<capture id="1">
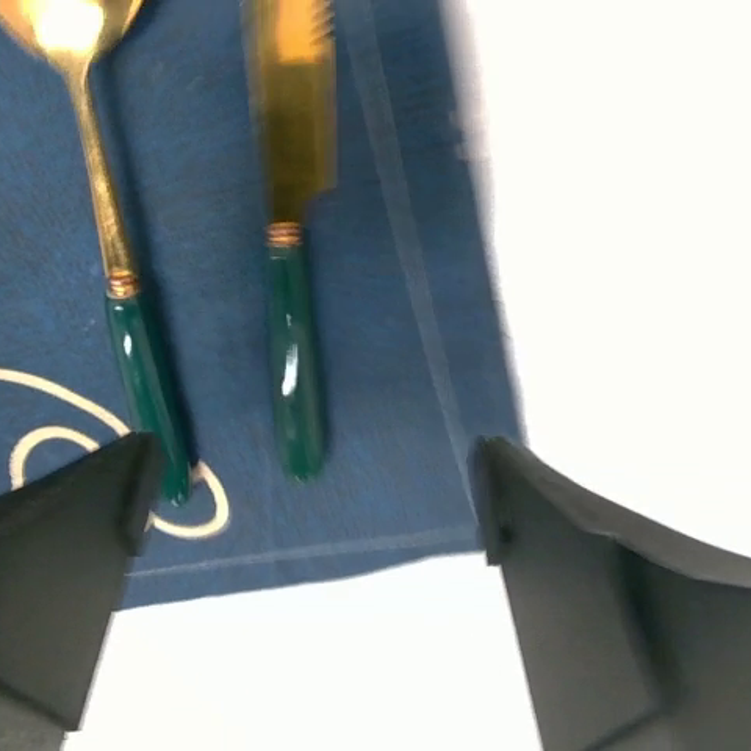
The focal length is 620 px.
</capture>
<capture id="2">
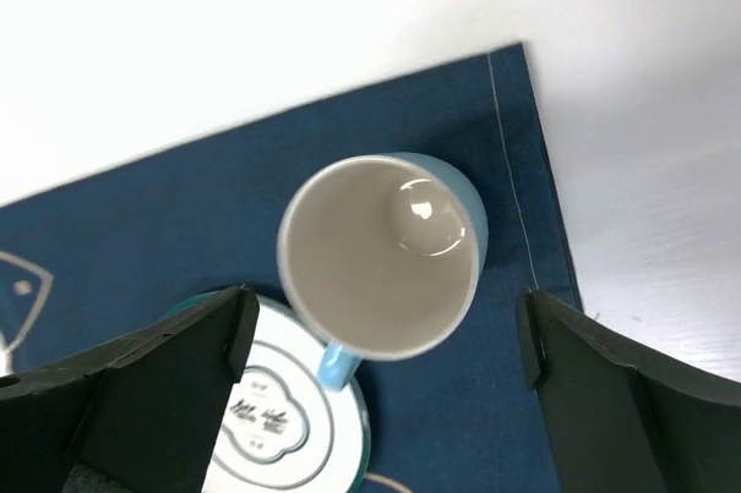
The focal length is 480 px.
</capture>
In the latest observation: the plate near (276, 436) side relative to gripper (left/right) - left
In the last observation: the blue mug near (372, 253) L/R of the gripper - left
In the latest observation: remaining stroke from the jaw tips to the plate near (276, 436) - 3.0 cm
